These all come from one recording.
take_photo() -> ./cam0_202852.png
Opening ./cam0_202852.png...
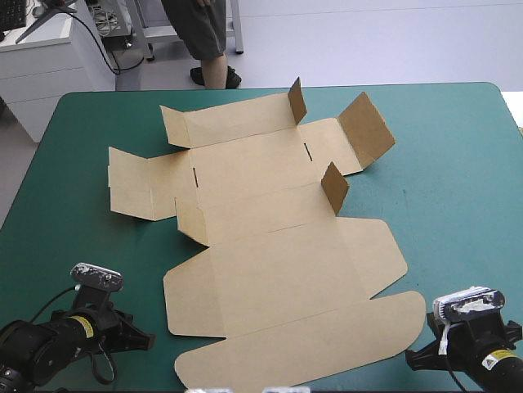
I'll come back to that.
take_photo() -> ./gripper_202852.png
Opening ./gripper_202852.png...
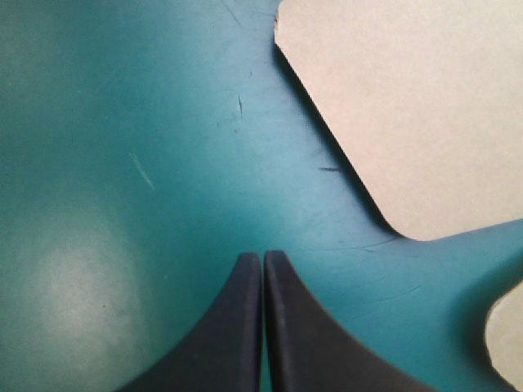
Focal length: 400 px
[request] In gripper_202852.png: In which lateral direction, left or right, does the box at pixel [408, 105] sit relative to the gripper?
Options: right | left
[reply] right
